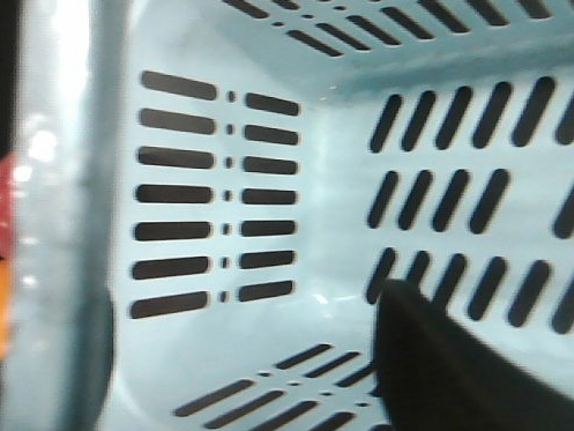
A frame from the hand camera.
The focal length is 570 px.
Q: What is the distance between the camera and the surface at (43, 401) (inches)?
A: 2.6 in
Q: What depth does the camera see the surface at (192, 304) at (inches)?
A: 10.5 in
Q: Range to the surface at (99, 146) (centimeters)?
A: 6.9 cm
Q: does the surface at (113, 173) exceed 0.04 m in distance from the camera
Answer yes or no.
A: yes
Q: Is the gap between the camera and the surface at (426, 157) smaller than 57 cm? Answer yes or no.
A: yes
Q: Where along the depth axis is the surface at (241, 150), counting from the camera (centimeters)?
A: 28.9 cm
